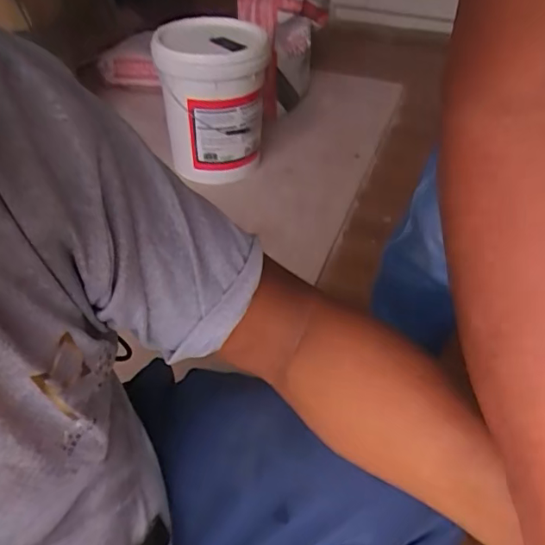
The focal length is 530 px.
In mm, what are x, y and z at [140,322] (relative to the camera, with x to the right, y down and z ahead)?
(-80, 30, 319)

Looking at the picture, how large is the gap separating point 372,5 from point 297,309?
7.635 feet

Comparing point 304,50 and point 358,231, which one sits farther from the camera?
point 304,50

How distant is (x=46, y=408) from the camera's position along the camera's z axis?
10.78 inches

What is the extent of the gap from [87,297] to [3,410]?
68 mm

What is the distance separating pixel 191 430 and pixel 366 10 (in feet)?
7.955

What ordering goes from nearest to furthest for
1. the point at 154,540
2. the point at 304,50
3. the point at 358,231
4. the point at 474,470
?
the point at 474,470 < the point at 154,540 < the point at 358,231 < the point at 304,50

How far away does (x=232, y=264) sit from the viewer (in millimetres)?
325

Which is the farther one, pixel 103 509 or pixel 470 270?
pixel 103 509

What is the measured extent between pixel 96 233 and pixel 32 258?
0.106 feet

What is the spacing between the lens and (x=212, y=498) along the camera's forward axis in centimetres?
42.5

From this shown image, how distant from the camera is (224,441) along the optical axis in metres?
0.437

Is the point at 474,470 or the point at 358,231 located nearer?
the point at 474,470

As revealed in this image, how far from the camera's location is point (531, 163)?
0.202m

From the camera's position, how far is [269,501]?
411 millimetres

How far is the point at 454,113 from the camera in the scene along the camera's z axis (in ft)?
0.742

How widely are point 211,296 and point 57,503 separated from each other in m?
0.146

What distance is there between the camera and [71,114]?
0.785 feet

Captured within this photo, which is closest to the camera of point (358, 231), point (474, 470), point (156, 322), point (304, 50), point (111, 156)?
point (111, 156)

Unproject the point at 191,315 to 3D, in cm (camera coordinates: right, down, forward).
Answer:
(-4.9, 2.6, 32.2)

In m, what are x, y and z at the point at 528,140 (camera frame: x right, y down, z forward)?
(0.097, -0.050, 0.201)

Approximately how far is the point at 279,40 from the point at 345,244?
0.730 meters

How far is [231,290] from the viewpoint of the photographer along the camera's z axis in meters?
0.324
